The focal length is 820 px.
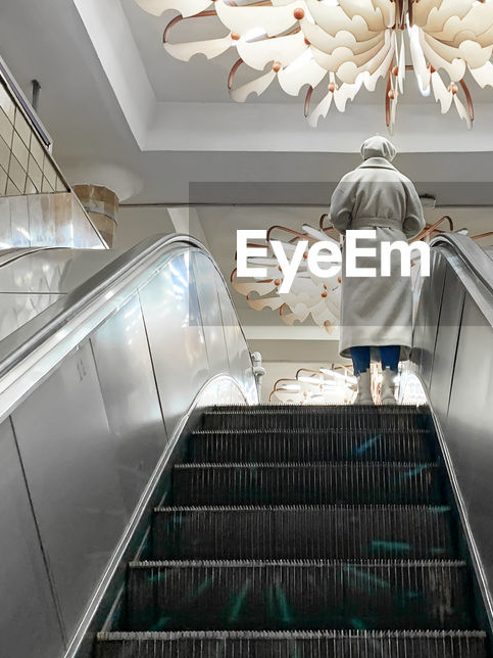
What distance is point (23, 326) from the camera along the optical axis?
2.29m

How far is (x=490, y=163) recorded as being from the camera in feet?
26.4

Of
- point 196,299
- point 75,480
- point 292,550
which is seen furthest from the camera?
point 196,299

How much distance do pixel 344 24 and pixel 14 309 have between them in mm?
2079

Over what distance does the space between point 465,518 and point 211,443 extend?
4.83 feet

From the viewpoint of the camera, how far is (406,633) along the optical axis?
7.28 feet

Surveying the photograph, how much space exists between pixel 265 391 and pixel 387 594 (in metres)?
14.9

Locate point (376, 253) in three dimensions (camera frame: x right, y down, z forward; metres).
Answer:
(0.87, -0.50, 5.42)

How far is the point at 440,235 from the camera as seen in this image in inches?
176

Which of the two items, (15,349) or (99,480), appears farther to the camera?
(99,480)

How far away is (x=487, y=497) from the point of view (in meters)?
2.49

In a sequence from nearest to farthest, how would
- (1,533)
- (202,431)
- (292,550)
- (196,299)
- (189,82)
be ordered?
(1,533)
(292,550)
(202,431)
(196,299)
(189,82)

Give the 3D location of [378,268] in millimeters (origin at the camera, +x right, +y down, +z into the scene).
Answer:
(875, -405, 5391)

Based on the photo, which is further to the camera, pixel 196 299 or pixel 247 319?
pixel 247 319

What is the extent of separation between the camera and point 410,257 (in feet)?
18.3

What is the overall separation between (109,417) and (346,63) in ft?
8.09

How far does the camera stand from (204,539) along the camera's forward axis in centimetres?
301

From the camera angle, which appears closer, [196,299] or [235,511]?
[235,511]

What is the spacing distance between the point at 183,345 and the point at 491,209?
6.89m

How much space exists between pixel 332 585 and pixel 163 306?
72.7 inches

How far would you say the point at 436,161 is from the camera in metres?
8.12

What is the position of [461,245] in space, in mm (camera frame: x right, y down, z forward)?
(980, -378, 3650)

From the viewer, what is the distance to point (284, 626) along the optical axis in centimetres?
253
